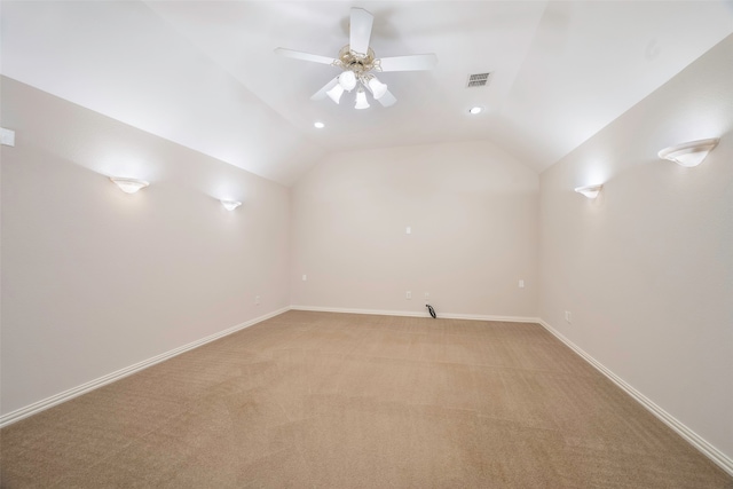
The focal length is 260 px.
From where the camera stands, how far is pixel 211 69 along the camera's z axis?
8.51 feet

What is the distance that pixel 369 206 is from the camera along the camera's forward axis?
17.3 feet

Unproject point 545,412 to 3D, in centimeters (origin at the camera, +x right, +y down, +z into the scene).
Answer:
(143, 134, 210)

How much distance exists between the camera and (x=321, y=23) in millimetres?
2117

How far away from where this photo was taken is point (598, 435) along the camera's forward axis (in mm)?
1839

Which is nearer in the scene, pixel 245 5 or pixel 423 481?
pixel 423 481

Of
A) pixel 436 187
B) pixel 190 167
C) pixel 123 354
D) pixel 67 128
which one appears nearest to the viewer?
pixel 67 128

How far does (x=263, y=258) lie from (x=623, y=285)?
4.88 meters

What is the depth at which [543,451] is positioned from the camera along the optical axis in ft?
5.57

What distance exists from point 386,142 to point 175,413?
15.1 feet

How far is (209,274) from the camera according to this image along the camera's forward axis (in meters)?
3.65

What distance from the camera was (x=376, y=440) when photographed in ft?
5.92

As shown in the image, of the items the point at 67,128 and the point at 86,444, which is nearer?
the point at 86,444

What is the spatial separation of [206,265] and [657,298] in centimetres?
476

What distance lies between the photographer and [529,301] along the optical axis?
15.0 ft

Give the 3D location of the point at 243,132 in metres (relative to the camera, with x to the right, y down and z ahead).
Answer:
(-1.68, -1.53, 3.58)

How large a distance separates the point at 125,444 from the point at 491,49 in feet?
13.9

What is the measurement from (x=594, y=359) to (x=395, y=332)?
2.38 m

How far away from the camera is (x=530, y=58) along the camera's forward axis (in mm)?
2490

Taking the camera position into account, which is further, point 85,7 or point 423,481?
point 85,7

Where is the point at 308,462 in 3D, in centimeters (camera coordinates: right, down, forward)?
(-36, 135, 163)

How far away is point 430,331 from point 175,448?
3296mm

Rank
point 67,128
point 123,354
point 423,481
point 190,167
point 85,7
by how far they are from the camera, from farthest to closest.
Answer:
point 190,167, point 123,354, point 67,128, point 85,7, point 423,481
